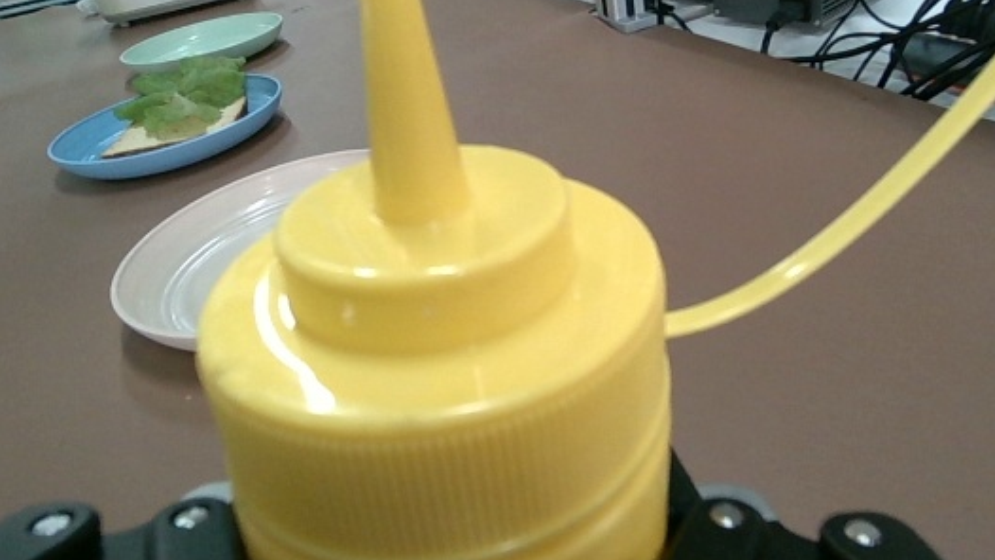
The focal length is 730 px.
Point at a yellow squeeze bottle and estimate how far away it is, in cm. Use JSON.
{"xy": [436, 366], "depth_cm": 7.7}
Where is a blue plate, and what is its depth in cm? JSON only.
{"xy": [78, 144], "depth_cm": 63.6}
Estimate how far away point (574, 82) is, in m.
0.639
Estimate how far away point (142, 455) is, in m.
0.307
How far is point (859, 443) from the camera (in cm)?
25.7
